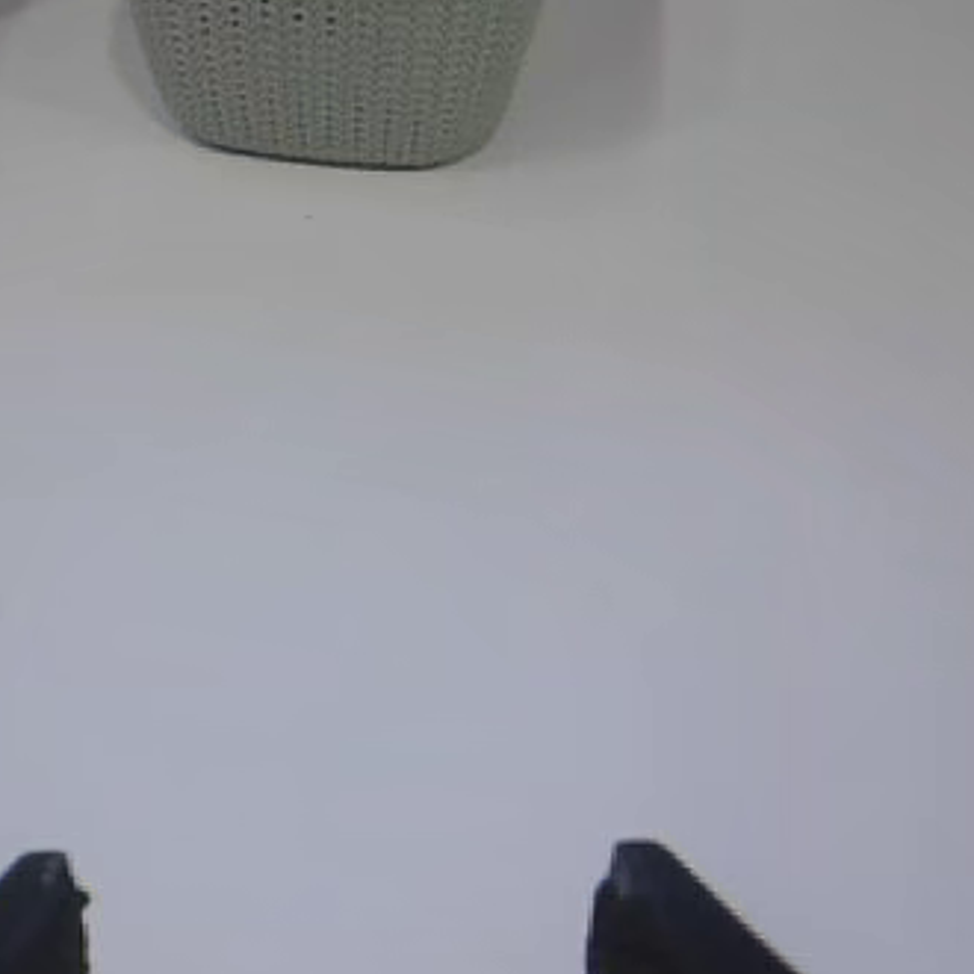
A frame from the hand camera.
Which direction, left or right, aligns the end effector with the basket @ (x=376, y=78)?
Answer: Right.
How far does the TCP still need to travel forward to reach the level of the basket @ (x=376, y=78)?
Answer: 42 cm.
